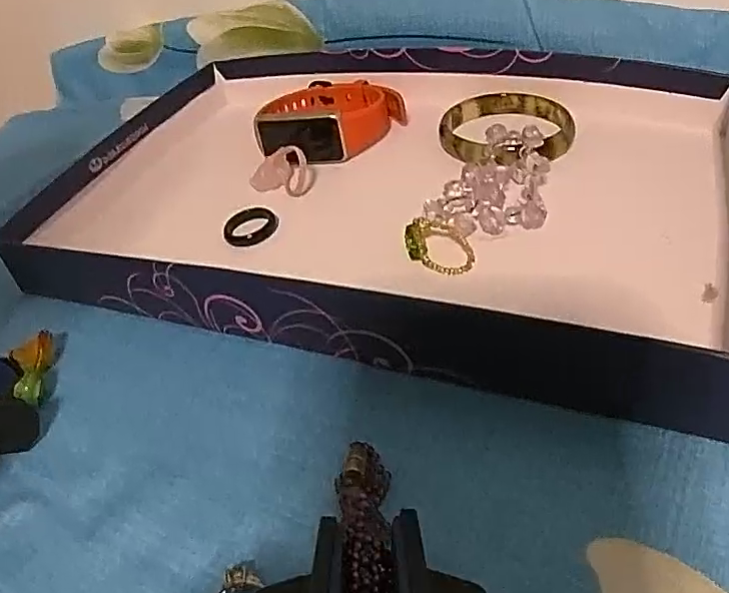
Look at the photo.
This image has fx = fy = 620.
Q: Depth of the surface at (55, 589) from the viewer in millimetres? A rough figure will do. Leave out the unit.
A: 139
Q: Okay, how far behind the surface at (28, 319) does the surface at (101, 5) sit in millimetres? A rough figure will do. Leave out the unit.
A: 249
Q: Which is at a greater distance from the camera, the surface at (643, 474) or the surface at (504, 376)?
A: surface at (504, 376)
Q: Assess if the surface at (255, 572) is at a larger distance from the camera than the surface at (50, 379). True or false?
A: False.
Q: What's the spatial distance between the surface at (50, 379) and the surface at (55, 589) in millimetres? A rough figure will do. Leave out the unit.
A: 91
